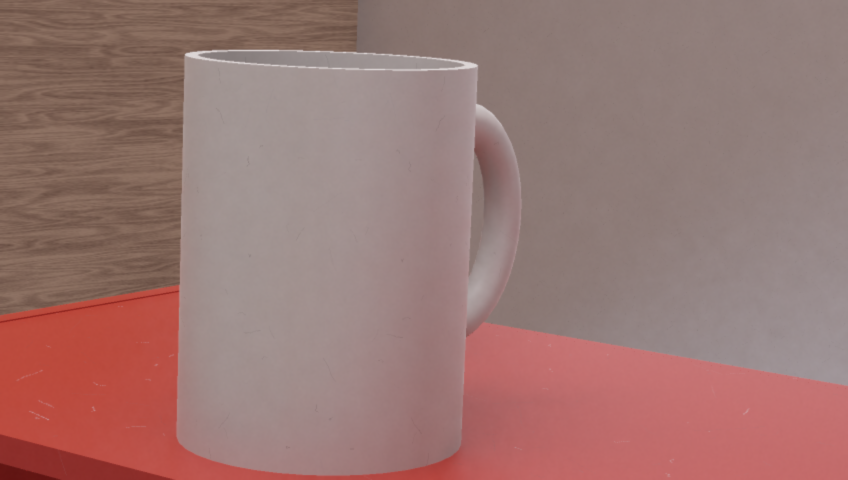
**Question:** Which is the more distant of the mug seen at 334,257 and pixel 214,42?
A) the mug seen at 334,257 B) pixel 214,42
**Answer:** B

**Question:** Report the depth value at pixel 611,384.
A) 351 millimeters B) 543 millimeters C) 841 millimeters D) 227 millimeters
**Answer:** B

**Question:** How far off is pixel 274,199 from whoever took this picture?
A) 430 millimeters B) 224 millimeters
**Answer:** A

